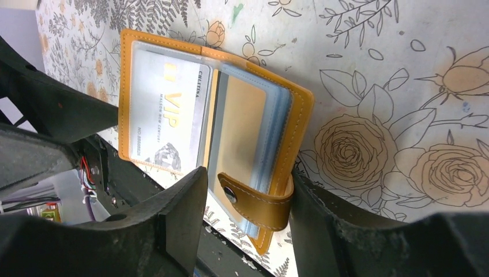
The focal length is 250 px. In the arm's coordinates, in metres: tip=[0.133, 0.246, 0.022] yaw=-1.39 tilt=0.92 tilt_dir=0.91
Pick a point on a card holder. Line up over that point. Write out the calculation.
Card holder: pixel (257, 203)
Where the gripper would land: (245, 172)
Error right in the picture ≈ 0.020 m
Error up in the picture ≈ -0.008 m
Picture right, in the arm's axes = (cos(yaw), sin(yaw)) = (cos(-1.39), sin(-1.39)) = (0.180, -0.984)
Picture up, in the arm's axes = (-sin(yaw), cos(yaw)) = (0.984, 0.180)
Move = error right × picture right + error up × picture up = 0.020 × (0.180, -0.984) + (-0.008) × (0.984, 0.180) = (-0.004, -0.021) m
Goal = tip + move = (0.133, 0.246) + (-0.004, -0.021) = (0.129, 0.225) m
Distance to move = √((-0.004)² + (-0.021)²) = 0.021 m
Already lined up (within 0.02 m)? 0.021 ≥ 0.02, so no
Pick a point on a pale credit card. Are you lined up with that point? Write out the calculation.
Pale credit card: pixel (168, 79)
Where the gripper would land: (245, 172)
Error right in the picture ≈ -0.063 m
Error up in the picture ≈ 0.054 m
Picture right, in the arm's axes = (cos(yaw), sin(yaw)) = (cos(-1.39), sin(-1.39)) = (0.180, -0.984)
Picture up, in the arm's axes = (-sin(yaw), cos(yaw)) = (0.984, 0.180)
Move = error right × picture right + error up × picture up = -0.063 × (0.180, -0.984) + 0.054 × (0.984, 0.180) = (0.042, 0.072) m
Goal = tip + move = (0.133, 0.246) + (0.042, 0.072) = (0.175, 0.318) m
Distance to move = √(0.042² + 0.072²) = 0.083 m
Lined up (within 0.02 m)? 0.083 ≥ 0.02, so no
